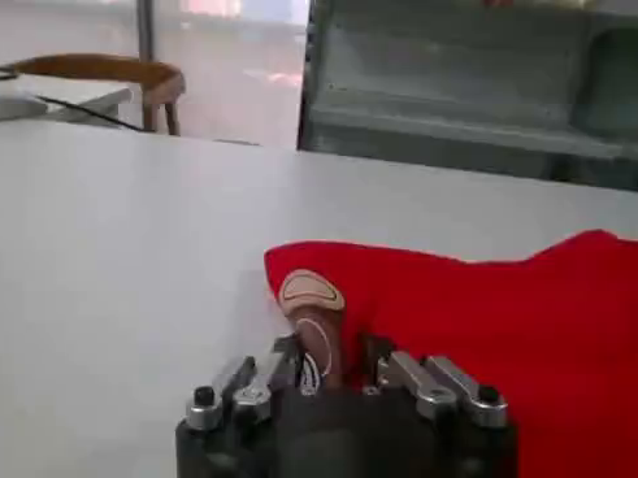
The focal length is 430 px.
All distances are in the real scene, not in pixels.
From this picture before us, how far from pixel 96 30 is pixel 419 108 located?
1376 millimetres

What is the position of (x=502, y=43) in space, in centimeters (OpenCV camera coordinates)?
(61.7, -65.9, 146.3)

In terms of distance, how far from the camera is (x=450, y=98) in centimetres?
151.5

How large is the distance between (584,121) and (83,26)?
1896 mm

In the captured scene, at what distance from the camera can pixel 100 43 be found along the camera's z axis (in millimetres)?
1756

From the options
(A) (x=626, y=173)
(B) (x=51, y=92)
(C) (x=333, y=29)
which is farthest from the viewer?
(C) (x=333, y=29)

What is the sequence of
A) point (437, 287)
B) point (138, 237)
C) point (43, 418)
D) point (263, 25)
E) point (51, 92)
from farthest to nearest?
1. point (263, 25)
2. point (51, 92)
3. point (138, 237)
4. point (437, 287)
5. point (43, 418)

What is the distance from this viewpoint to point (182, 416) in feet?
0.588

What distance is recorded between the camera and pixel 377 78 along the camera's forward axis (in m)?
1.527

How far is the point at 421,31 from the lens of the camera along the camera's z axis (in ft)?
4.781

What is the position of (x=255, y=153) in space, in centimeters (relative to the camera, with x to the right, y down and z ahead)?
(-7.6, -10.0, 50.6)

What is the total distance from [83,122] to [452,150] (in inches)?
49.75

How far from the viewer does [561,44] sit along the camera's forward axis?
145.9 cm

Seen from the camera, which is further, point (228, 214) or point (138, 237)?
point (228, 214)

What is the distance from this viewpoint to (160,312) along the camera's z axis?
0.781 feet

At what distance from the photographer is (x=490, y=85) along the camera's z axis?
152.0cm

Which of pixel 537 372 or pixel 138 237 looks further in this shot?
pixel 138 237

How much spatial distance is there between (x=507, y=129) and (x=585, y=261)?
3.343 feet

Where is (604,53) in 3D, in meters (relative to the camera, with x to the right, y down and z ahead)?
(0.927, -0.600, 1.414)

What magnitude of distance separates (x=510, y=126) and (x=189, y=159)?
1044mm

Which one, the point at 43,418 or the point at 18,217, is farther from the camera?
the point at 18,217

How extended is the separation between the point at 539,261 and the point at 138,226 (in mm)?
302

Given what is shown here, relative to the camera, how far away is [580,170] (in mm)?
1538
